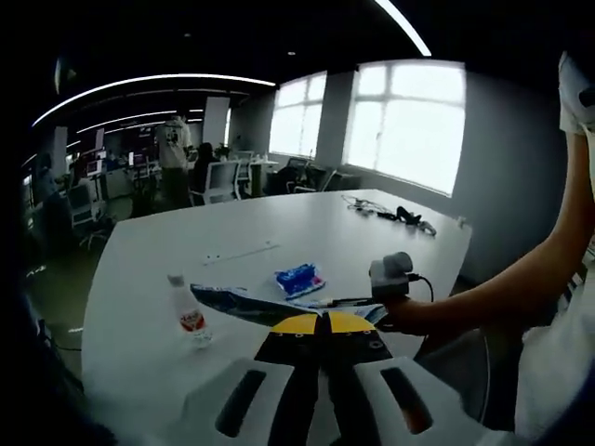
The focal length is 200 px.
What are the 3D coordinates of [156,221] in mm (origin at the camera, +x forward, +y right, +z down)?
(734, -789, -40)

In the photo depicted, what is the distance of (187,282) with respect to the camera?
44.6cm

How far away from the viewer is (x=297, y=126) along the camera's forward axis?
3.581 meters

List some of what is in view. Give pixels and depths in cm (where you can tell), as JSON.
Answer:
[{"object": "flat printed packet", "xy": [244, 303], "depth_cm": 18.0}, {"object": "blue tissue pack", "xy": [299, 277], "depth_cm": 52.2}, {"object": "white table", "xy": [279, 232], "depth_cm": 81.4}, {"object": "small water bottle", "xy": [189, 313]}]

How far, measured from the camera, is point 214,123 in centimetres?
428.8

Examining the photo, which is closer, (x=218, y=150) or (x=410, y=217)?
(x=410, y=217)

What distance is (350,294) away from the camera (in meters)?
0.515

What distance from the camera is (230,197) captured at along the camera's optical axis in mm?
2175

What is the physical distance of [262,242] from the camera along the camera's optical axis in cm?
71.9

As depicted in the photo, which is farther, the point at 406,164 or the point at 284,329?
the point at 406,164

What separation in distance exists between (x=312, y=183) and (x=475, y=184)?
2275 mm

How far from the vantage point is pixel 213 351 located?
0.944 ft

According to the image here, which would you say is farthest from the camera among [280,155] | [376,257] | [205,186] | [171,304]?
[280,155]

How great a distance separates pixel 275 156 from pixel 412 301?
4.340m

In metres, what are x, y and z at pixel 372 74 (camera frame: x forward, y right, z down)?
(2.194, 0.833, -2.322)

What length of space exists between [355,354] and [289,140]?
425.3cm

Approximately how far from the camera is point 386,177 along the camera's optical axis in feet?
8.079

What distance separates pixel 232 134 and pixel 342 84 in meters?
4.120
